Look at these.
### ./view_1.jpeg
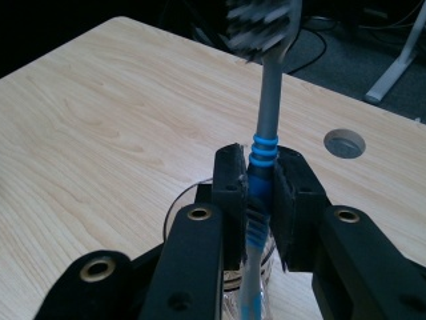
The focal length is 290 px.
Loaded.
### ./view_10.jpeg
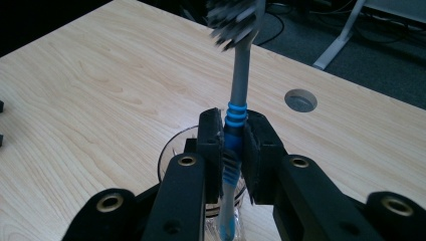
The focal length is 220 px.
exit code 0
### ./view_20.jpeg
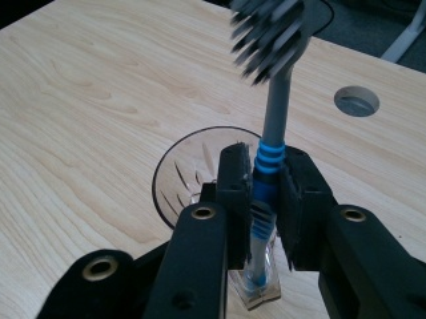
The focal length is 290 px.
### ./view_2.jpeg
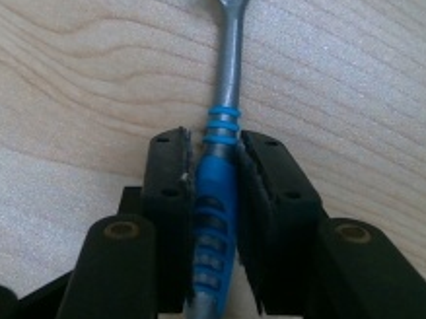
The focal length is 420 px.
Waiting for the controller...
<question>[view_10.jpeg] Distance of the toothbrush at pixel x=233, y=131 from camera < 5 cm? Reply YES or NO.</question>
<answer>NO.</answer>
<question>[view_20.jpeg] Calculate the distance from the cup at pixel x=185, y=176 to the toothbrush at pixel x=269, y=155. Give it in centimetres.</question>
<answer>Roughly 13 cm.</answer>
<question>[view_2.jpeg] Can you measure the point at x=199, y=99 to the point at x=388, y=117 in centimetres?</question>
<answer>Roughly 5 cm.</answer>
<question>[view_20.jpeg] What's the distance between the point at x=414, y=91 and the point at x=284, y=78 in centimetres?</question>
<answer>Roughly 32 cm.</answer>
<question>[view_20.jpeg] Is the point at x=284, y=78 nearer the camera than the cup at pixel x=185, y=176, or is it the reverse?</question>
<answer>The point at x=284, y=78.</answer>
